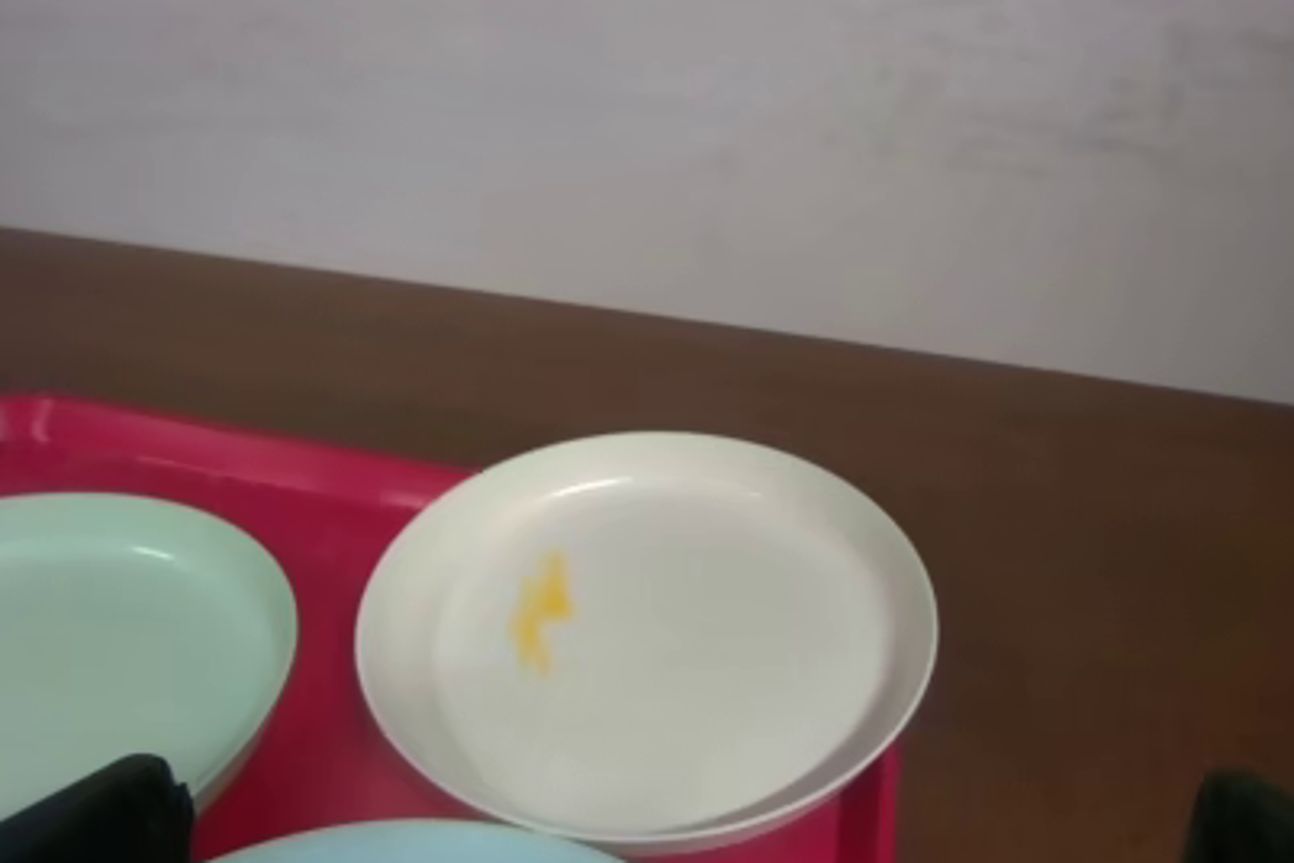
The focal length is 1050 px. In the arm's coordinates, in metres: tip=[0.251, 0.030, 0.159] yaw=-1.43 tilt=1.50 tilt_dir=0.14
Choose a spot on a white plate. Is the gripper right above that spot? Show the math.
White plate: pixel (648, 626)
Where the gripper would land: below the image
Error right in the image ≈ -0.001 m
Error up in the image ≈ 0.216 m
Image right, in the arm's axes = (cos(yaw), sin(yaw)) = (cos(-1.43), sin(-1.43)) = (0.140, -0.990)
Image up, in the arm's axes = (-sin(yaw), cos(yaw)) = (0.990, 0.140)
Move = error right × image right + error up × image up = -0.001 × (0.140, -0.990) + 0.216 × (0.990, 0.140) = (0.214, 0.031) m
Target = tip + move = (0.251, 0.030) + (0.214, 0.031) = (0.465, 0.061) m
Length of the move = √(0.214² + 0.031²) = 0.216 m
Lined up (within 0.02 m)? 0.216 ≥ 0.02, so no
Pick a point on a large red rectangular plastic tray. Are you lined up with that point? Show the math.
Large red rectangular plastic tray: pixel (320, 500)
Where the gripper would land: below the image
Error right in the image ≈ -0.139 m
Error up in the image ≈ 0.295 m
Image right, in the arm's axes = (cos(yaw), sin(yaw)) = (cos(-1.43), sin(-1.43)) = (0.140, -0.990)
Image up, in the arm's axes = (-sin(yaw), cos(yaw)) = (0.990, 0.140)
Move = error right × image right + error up × image up = -0.139 × (0.140, -0.990) + 0.295 × (0.990, 0.140) = (0.273, 0.179) m
Target = tip + move = (0.251, 0.030) + (0.273, 0.179) = (0.524, 0.209) m
Length of the move = √(0.273² + 0.179²) = 0.326 m
Lined up (within 0.02 m)? 0.326 ≥ 0.02, so no
